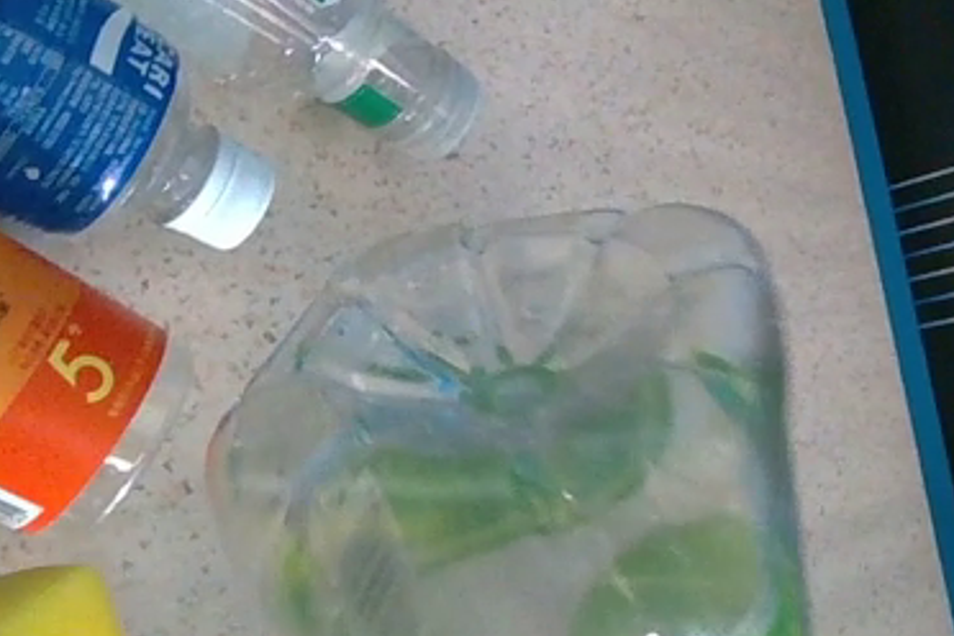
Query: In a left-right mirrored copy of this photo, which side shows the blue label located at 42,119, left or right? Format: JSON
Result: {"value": "right"}
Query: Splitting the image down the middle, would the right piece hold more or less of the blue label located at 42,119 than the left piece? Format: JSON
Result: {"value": "less"}
